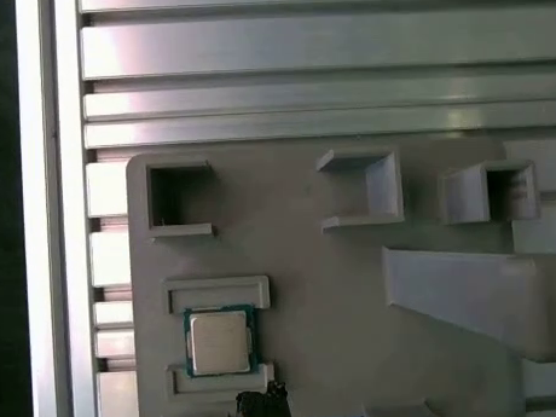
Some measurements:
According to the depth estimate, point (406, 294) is 25 centimetres from the camera.
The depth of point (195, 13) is 28 centimetres.
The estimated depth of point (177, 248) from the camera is 26 centimetres.
